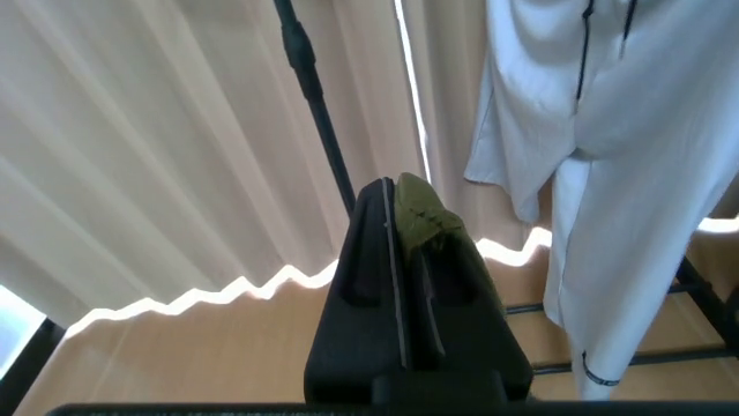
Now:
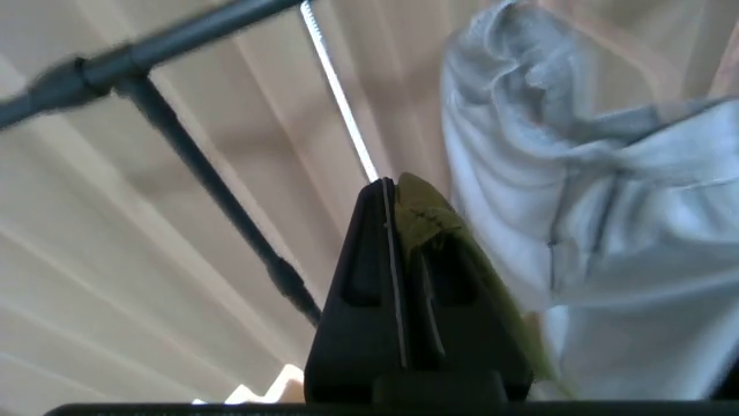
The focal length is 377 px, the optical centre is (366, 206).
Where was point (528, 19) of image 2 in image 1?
out of view
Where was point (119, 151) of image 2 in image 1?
out of view
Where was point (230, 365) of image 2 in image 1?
[232, 243]
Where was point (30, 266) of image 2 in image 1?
[58, 66]
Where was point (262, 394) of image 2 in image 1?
[259, 289]
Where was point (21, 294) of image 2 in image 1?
[46, 100]
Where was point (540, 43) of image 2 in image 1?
out of view
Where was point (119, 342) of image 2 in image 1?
[130, 186]
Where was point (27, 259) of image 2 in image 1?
[55, 56]
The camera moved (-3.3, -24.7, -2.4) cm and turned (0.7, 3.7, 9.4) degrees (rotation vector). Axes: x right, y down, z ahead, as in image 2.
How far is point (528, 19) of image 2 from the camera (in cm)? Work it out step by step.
Match in image 1: out of view, so can't triangulate
Depth ≈ 26.2 cm
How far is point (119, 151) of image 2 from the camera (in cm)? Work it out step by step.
Match in image 1: out of view, so can't triangulate
Depth ≈ 53.8 cm
